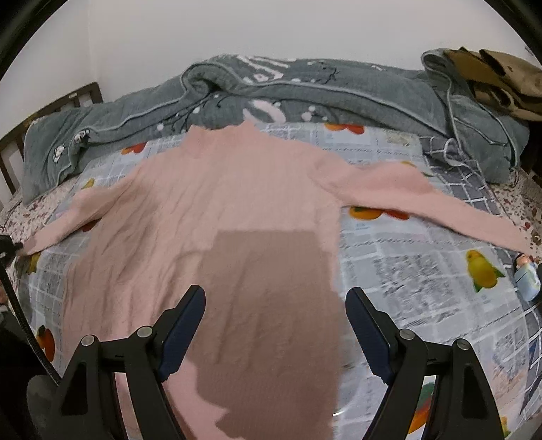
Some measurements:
Of the grey quilt near (306, 95) and the pink knit sweater near (229, 190), the one sitting further away is the grey quilt.
Of the point at (313, 344) and the point at (436, 239), the one sitting further away is the point at (436, 239).
A string stretched from the grey quilt near (306, 95) to the point at (333, 217) would measure 31.4 cm.
The point at (333, 217) is at a depth of 24.6 cm.
The segment joining the pink knit sweater near (229, 190) and the point at (436, 239) has a length of 28.7 cm.
Along the viewing axis, the point at (97, 181) lies beyond the point at (350, 280) by 22.6 cm.
Judging by eye, the point at (390, 250) is 19.8 cm from the camera.
